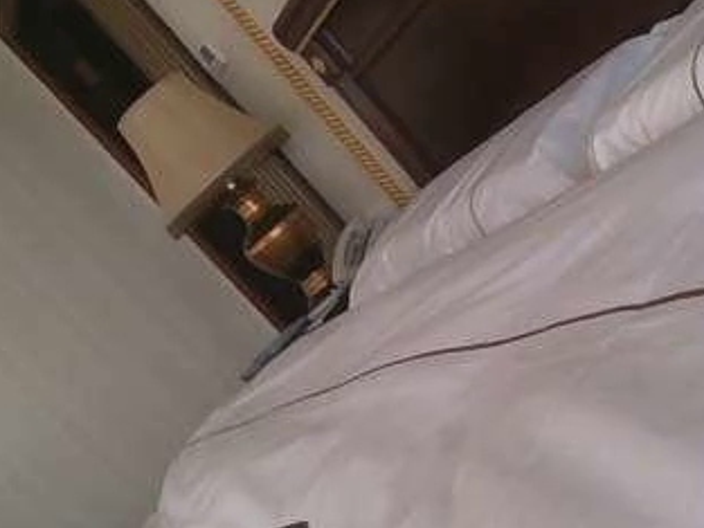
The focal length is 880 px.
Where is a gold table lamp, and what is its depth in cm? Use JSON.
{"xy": [201, 147], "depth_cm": 228.3}
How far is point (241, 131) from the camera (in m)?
2.330
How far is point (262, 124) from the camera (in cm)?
237.8
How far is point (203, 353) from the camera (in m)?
3.590
